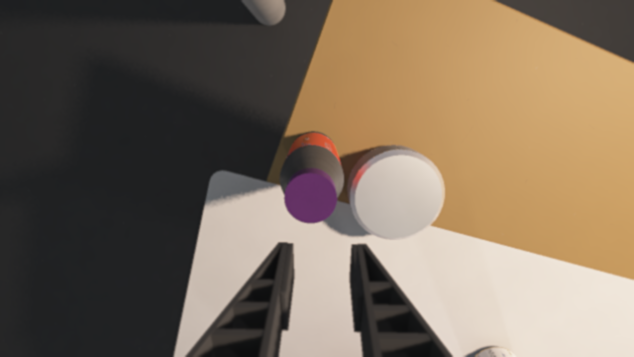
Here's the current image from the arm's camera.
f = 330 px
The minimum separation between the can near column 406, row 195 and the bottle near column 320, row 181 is 2 cm.
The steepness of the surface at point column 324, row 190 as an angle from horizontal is 0°.
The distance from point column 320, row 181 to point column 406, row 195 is 13 cm.
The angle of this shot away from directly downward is 15°.
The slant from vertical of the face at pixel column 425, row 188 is 90°.
